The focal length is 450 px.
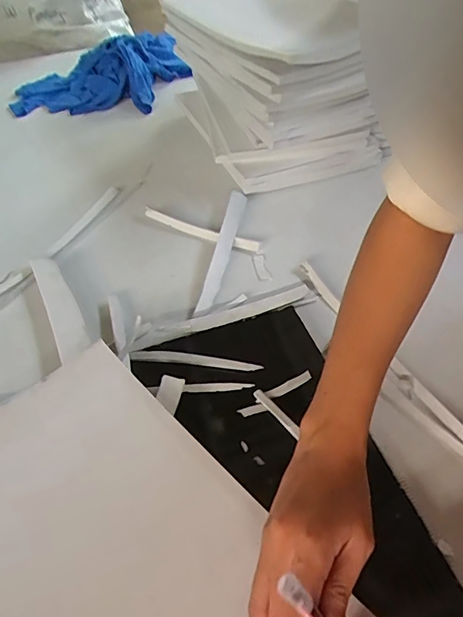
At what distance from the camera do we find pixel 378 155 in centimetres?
67.6

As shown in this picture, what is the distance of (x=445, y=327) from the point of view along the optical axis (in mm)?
488

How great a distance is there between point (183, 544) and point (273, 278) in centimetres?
30.7

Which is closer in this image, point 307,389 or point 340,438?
point 340,438

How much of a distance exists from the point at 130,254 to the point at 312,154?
0.934 feet

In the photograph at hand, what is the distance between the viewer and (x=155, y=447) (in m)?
0.363

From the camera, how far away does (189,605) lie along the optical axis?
29.4 cm

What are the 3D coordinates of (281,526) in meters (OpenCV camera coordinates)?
(0.029, 0.126, 0.262)

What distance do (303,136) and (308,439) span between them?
42.4 centimetres

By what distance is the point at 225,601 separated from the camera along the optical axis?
11.65 inches

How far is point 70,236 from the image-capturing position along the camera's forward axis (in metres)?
0.583

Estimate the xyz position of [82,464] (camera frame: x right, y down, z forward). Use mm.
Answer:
(-115, 120, 348)

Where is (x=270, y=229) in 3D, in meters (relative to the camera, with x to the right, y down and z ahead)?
(0.050, -0.103, 0.587)

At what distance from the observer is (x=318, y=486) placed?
0.277 m

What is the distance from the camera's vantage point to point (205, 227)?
0.592m

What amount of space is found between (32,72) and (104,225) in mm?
620

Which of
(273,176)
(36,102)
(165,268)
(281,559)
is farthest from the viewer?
(36,102)

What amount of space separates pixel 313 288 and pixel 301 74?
24.5cm

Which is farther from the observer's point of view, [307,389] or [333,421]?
[307,389]

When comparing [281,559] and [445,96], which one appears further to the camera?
[445,96]

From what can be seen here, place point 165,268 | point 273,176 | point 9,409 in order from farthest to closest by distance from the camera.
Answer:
point 273,176 → point 165,268 → point 9,409

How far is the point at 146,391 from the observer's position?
388 millimetres

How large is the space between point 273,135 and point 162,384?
0.356m
